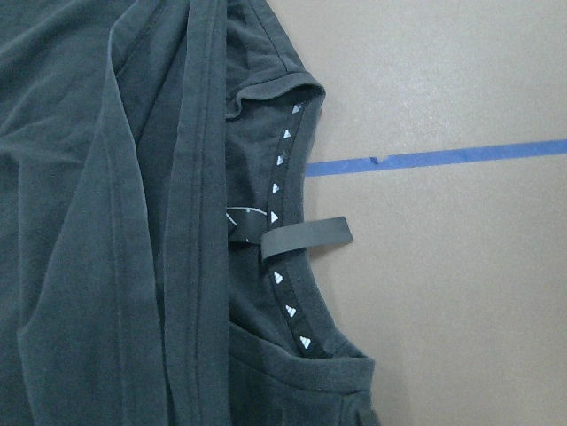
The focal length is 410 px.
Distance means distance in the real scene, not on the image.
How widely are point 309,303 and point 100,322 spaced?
0.114 m

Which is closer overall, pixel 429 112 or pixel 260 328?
pixel 260 328

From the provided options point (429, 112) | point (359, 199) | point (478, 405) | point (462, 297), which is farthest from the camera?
point (429, 112)

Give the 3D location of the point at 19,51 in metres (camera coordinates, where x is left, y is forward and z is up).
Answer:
(0.201, 0.309, 0.121)

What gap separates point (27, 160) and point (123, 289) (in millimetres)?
120

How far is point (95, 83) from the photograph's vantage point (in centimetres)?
29.9

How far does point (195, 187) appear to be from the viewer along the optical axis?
23.7cm

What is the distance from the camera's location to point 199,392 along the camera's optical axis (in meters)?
0.203

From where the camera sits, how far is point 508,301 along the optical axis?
0.222 metres

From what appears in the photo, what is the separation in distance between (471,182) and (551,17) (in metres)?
0.153

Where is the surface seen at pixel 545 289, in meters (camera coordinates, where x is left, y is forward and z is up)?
(-0.142, 0.222, -0.042)

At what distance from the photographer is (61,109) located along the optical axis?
293mm

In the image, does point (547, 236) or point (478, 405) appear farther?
point (547, 236)

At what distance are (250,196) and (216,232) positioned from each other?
36 millimetres

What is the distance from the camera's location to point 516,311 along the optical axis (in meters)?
0.219

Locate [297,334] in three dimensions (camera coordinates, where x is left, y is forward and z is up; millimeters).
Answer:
(-7, 218, -65)

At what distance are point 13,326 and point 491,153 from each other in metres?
0.304

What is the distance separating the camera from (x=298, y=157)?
261 millimetres

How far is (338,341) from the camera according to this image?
21.5cm

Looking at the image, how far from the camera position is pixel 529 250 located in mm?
231

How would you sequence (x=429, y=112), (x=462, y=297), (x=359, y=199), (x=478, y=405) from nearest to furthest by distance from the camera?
(x=478, y=405)
(x=462, y=297)
(x=359, y=199)
(x=429, y=112)

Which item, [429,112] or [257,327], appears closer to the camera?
[257,327]

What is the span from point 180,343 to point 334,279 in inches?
3.57
